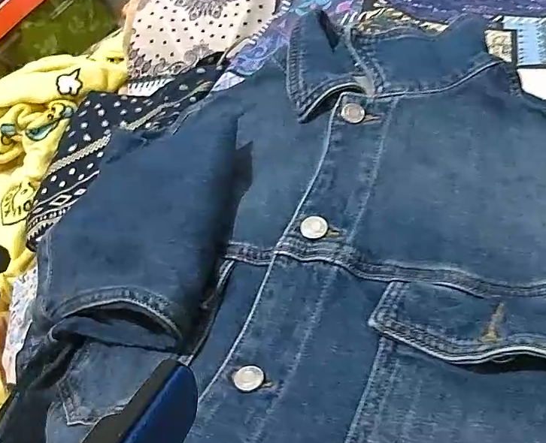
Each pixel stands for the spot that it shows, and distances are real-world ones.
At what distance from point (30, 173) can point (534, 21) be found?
0.651 m

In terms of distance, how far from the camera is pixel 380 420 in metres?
0.192

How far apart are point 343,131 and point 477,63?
4.51 inches

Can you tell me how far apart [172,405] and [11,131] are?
0.642 m

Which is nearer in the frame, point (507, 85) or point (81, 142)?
point (507, 85)

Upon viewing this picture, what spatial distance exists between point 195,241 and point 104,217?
8.9 centimetres

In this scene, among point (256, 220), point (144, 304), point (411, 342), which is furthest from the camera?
point (256, 220)

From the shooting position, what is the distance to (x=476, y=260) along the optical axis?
233mm

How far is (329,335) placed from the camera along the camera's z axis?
0.239m

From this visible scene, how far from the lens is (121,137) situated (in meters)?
0.424

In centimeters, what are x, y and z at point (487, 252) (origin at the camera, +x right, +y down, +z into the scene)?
(11.6, 1.7, 23.3)

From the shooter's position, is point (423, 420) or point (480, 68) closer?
point (423, 420)

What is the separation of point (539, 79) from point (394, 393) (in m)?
0.279

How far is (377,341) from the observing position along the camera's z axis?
226 millimetres

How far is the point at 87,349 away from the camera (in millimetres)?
323

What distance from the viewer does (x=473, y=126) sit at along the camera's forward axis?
295 mm

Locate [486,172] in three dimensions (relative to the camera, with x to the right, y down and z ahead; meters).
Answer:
(0.133, -0.032, 0.269)

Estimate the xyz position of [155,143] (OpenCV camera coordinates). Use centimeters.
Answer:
(-10.3, -6.6, 38.8)

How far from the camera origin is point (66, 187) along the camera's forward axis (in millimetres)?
509

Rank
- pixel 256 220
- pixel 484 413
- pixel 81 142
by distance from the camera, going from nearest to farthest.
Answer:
pixel 484 413 → pixel 256 220 → pixel 81 142

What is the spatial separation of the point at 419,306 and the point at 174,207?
18.1cm

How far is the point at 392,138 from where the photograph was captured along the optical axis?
312 millimetres

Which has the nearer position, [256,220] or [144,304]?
[144,304]
